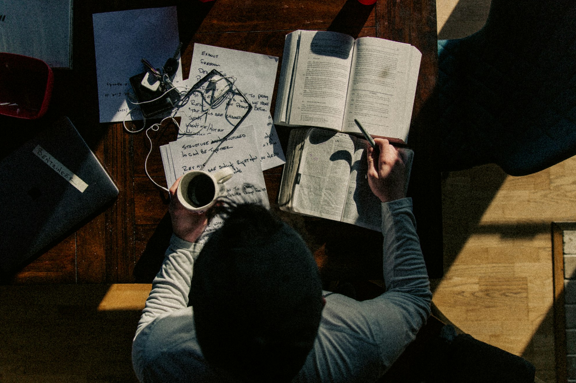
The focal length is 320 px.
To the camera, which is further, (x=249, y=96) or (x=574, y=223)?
(x=574, y=223)

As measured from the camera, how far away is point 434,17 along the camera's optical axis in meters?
0.92

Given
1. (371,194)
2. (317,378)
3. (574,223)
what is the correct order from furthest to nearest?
(574,223), (371,194), (317,378)

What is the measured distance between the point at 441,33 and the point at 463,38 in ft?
2.10

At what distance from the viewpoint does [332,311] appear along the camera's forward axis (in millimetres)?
792

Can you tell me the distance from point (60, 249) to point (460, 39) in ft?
4.71

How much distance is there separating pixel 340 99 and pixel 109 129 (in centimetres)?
67

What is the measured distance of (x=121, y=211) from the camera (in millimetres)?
924

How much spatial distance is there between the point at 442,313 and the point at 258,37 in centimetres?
140

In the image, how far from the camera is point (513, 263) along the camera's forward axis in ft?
5.17

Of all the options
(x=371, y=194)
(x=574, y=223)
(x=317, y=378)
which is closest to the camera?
(x=317, y=378)

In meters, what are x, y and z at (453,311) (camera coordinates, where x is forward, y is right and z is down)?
(1.57, 0.81, 0.59)

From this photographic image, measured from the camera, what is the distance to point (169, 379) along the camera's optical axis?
0.72 m

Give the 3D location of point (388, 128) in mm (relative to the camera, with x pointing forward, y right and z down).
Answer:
(876, 274, -172)

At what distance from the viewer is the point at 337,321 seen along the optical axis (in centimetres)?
78

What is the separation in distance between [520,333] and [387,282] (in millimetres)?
1198

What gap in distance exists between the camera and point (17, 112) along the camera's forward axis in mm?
854

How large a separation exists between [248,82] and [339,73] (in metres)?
0.26

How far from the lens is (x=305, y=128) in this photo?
2.96 ft

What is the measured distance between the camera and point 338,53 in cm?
88

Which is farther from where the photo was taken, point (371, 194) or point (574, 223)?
point (574, 223)

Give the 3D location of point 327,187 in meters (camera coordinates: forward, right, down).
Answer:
(0.88, 0.11, -0.01)

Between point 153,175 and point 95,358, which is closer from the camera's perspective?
point 153,175
